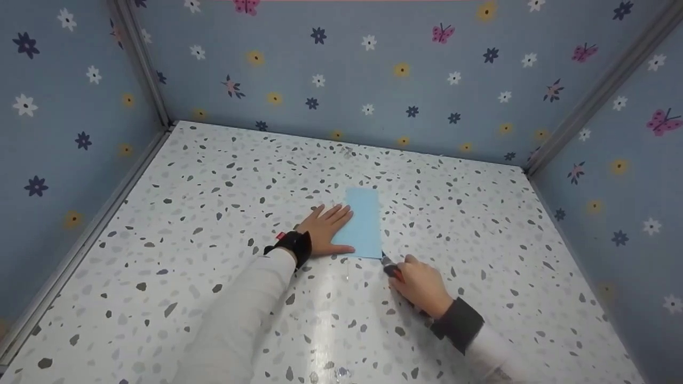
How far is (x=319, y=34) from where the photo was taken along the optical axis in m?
0.681

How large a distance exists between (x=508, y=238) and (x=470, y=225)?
100mm

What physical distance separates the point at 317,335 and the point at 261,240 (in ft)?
0.761

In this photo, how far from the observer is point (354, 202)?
0.728 m

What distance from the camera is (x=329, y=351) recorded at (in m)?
0.497

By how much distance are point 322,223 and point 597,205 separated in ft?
2.443

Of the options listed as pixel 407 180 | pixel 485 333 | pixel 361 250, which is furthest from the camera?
pixel 407 180

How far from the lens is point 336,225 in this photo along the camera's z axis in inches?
25.90

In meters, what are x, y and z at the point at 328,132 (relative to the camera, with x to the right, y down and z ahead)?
(-0.064, -0.198, 0.882)

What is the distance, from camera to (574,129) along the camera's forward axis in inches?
33.11

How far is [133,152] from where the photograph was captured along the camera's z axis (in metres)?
0.738

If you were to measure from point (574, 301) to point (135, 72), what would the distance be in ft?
3.915

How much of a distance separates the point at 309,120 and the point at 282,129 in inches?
3.57

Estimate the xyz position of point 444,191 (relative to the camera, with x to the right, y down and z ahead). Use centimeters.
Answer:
(27.5, -1.2, 81.7)

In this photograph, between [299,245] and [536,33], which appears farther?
[536,33]

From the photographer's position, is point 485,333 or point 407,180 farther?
point 407,180

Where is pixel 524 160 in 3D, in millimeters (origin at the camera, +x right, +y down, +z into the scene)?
(602, -122, 969)

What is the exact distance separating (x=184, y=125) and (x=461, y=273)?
84.7 cm

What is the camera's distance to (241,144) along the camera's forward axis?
0.805 meters

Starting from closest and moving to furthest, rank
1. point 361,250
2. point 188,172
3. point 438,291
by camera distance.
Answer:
point 438,291 → point 361,250 → point 188,172

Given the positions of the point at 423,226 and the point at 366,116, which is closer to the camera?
the point at 423,226

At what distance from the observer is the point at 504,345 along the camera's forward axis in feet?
1.417

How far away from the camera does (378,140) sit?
0.901 meters
